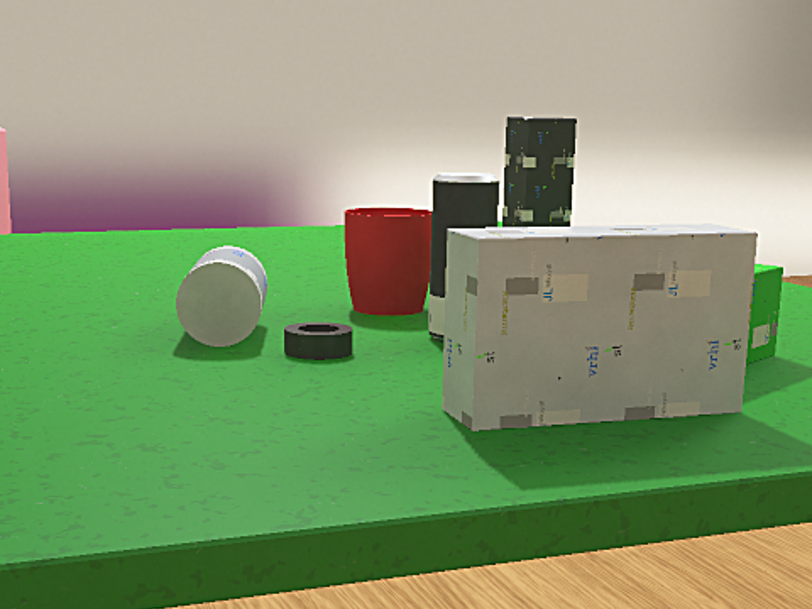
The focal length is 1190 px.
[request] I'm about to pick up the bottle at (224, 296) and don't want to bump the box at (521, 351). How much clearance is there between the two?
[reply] Around 226 mm
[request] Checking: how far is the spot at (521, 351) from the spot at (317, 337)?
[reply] Around 225 mm
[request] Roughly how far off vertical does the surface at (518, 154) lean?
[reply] Around 0°
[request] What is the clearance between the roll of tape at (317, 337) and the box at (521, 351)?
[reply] Around 161 mm
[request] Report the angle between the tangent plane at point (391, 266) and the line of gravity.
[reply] Around 5°
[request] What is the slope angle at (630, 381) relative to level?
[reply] Around 90°
